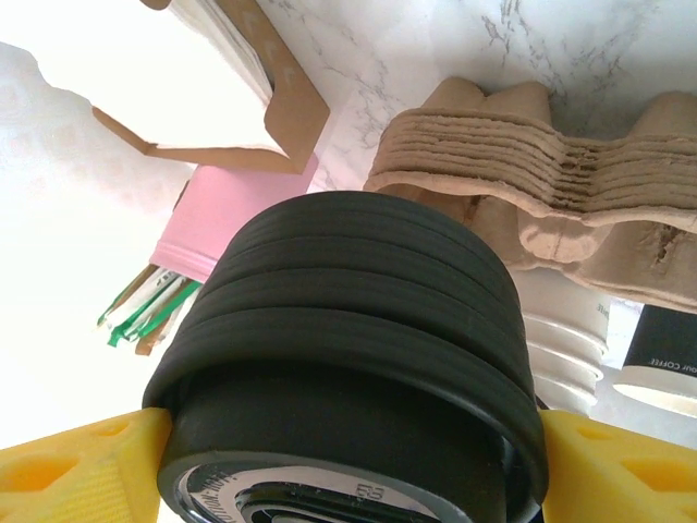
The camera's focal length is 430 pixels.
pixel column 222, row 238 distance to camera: 0.366 m
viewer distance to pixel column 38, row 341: 0.510 m
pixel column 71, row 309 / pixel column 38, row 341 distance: 0.049 m
